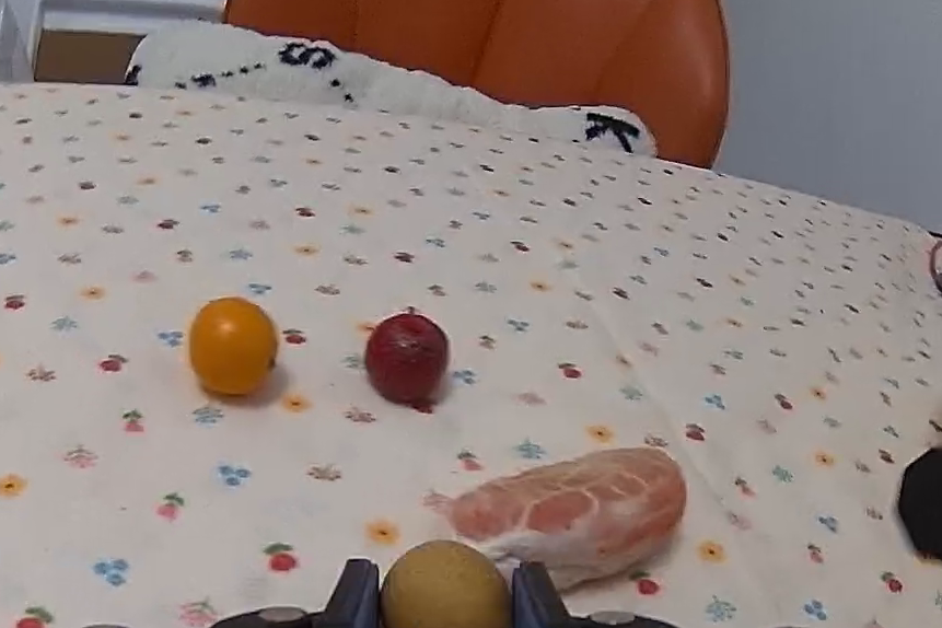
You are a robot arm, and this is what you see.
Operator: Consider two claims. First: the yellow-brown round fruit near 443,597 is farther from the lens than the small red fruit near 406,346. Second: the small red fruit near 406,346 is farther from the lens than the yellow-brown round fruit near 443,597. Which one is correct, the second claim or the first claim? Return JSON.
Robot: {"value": "the second claim"}
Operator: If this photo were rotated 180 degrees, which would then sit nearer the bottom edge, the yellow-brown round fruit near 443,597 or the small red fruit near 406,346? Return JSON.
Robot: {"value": "the small red fruit"}
